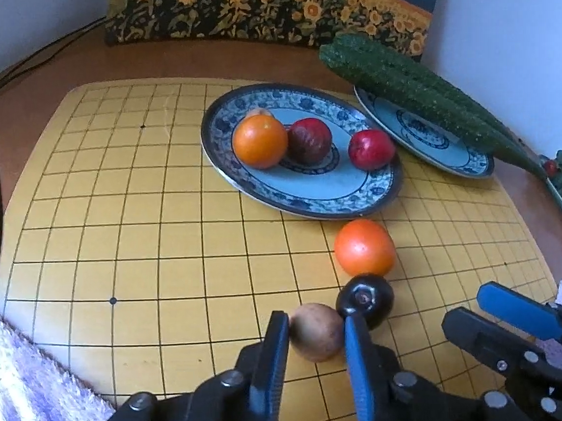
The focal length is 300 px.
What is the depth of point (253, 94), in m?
0.22
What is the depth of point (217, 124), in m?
0.19
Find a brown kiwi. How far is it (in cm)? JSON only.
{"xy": [317, 332], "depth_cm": 10.7}
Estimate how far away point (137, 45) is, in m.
0.26
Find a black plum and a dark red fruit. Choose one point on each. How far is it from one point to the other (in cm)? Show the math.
Black plum: at (366, 300), depth ≈ 13.1 cm
Dark red fruit: at (309, 141), depth ≈ 17.9 cm
Offset in the image plane ≈ 9.3 cm
Depth offset = 17.9 - 13.1 = 4.8 cm
Straight-line distance = √(offset in the image plane² + depth offset²) = √(9.3² + 4.8²) = 10.5 cm
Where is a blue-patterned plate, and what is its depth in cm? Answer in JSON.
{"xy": [327, 198], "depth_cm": 18.6}
